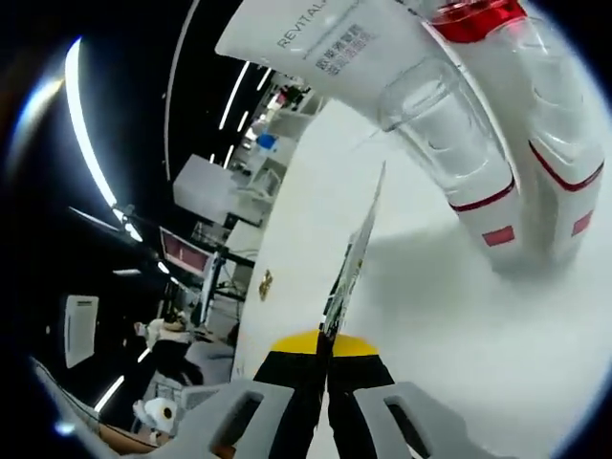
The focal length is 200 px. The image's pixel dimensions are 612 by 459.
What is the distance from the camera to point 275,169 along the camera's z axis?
112.80 inches

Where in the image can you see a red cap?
(476, 19)

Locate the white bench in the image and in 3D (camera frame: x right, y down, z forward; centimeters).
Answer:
(430,325), at (8.0, 6.2, 12.1)

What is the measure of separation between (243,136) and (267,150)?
9.267ft

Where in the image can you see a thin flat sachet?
(352, 256)

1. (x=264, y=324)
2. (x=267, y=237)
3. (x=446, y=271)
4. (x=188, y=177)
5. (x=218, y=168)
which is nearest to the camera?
(x=446, y=271)

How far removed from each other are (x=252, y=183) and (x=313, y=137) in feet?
8.46

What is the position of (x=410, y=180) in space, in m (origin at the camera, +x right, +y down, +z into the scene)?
(0.098, -0.064, 0.195)

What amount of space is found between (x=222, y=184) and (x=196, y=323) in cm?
417.0

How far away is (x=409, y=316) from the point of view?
0.456 feet

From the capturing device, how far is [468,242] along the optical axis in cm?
11.9

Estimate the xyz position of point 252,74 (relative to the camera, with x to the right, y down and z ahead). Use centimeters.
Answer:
(-170.7, -425.1, 367.4)

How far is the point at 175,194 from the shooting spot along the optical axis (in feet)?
12.18

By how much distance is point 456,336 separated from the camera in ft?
0.33

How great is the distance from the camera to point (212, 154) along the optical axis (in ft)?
14.51

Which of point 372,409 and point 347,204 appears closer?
point 372,409

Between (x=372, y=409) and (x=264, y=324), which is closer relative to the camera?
(x=372, y=409)

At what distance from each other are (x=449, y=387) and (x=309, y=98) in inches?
96.88

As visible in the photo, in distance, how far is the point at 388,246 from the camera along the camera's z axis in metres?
0.19

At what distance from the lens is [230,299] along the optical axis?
1.69m
